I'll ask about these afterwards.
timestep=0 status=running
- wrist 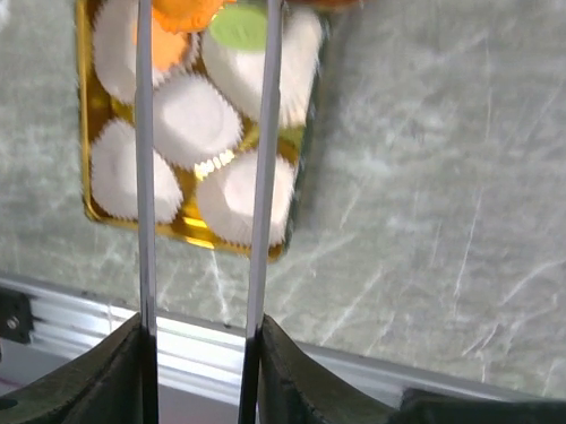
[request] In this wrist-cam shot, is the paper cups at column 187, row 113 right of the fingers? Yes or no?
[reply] No.
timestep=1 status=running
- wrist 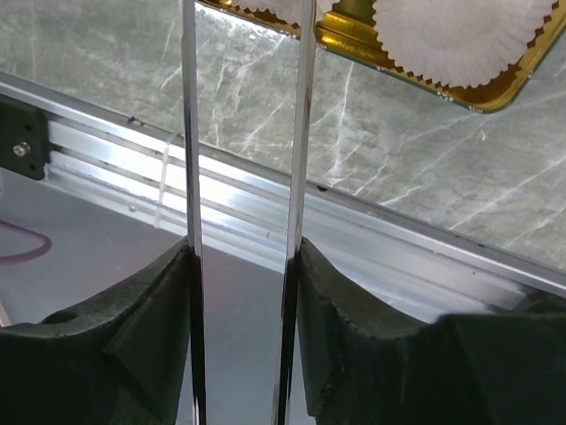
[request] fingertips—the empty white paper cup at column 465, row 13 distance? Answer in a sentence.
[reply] From the fingertips, the distance to the empty white paper cup at column 465, row 13 comes to 175 millimetres.
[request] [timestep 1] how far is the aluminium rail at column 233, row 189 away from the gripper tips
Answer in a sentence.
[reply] The aluminium rail at column 233, row 189 lies roughly 175 millimetres from the fingertips.
